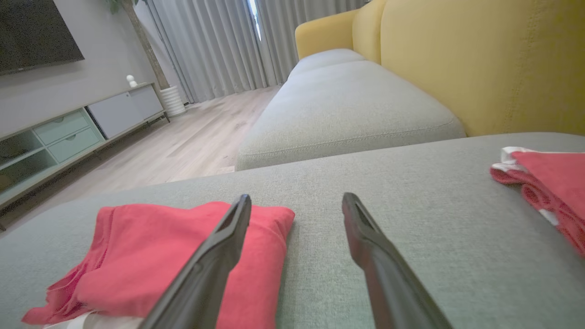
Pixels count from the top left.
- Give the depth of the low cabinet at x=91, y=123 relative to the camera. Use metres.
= 1.87
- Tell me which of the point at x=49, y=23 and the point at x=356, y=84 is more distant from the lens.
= point at x=49, y=23
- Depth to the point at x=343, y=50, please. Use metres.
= 2.04
